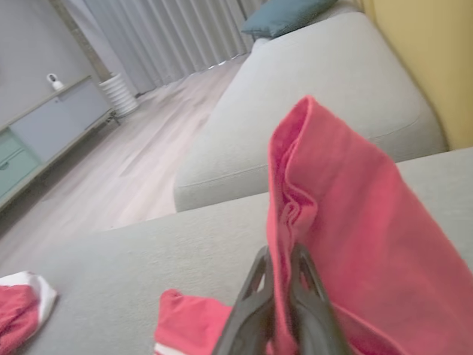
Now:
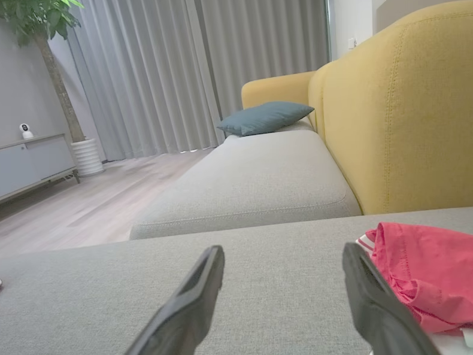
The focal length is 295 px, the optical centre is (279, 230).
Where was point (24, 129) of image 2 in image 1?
[52, 79]
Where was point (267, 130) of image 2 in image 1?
[301, 24]
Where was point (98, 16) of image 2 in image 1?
out of view
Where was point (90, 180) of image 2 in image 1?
[129, 120]
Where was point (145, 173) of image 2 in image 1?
[179, 102]
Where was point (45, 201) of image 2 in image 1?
[95, 151]
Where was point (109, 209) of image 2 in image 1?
[153, 150]
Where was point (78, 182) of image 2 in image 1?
[118, 125]
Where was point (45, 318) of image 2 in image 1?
[101, 348]
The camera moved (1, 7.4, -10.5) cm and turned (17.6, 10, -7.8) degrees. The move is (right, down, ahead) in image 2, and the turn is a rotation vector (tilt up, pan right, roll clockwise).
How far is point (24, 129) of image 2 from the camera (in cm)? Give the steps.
In image 1: (52, 79)
Lens distortion: too large to triangulate
Estimated depth ~ 265.8 cm
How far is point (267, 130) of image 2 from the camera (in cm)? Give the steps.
In image 1: (301, 24)
Lens distortion: small
With the camera's turn undone = (301, 24) rotated by (-17.6, -10, 7.8) degrees = (268, 139)
Disparity in y = 139 - 130 = 9 px, too small to triangulate
Estimated depth ~ 169.4 cm
